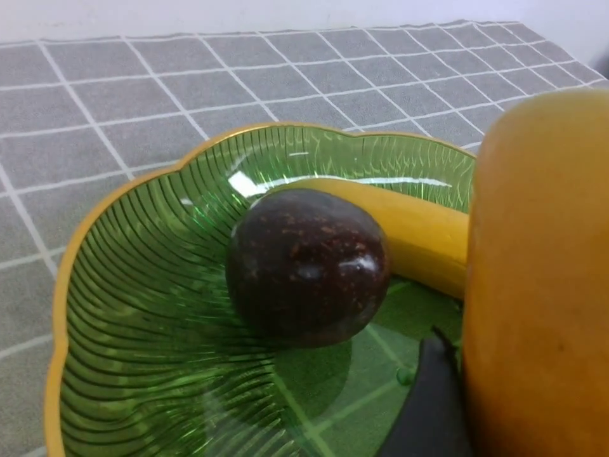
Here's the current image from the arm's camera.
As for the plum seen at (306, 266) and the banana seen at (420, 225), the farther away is the banana.
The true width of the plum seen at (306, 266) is 6 cm.
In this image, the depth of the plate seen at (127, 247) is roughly 20 cm.
